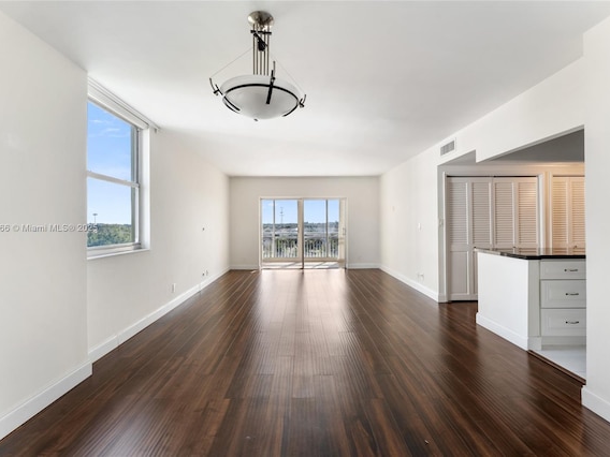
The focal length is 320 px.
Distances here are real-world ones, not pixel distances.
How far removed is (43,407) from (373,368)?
2.40 metres

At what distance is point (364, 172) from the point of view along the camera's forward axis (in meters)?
7.83

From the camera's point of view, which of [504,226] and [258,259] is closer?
[504,226]

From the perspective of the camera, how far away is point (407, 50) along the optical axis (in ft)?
7.69

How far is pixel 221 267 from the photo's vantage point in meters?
7.63

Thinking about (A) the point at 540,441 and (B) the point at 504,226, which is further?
(B) the point at 504,226

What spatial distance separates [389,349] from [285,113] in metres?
2.37

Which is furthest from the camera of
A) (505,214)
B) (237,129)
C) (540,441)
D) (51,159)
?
(505,214)

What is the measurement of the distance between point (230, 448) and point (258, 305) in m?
3.10

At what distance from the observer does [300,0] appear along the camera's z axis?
1813mm

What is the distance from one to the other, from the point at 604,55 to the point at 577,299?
2239mm

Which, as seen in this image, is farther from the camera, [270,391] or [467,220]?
[467,220]

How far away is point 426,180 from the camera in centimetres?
543

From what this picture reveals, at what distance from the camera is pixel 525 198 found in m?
4.92

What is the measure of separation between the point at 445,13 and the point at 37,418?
3585mm

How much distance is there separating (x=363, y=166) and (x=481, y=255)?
3667mm

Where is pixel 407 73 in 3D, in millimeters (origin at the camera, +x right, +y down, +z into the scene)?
(861, -1305, 2693)

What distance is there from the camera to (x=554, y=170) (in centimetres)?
480

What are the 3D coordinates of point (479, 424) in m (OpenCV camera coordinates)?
(1.07, 1.20, 1.96)

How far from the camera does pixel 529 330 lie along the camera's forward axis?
122 inches

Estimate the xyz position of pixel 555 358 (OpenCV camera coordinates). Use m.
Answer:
(2.27, 1.18, 2.90)

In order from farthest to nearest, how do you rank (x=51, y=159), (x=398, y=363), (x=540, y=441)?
(x=398, y=363) > (x=51, y=159) > (x=540, y=441)

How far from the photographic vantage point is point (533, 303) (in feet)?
10.2
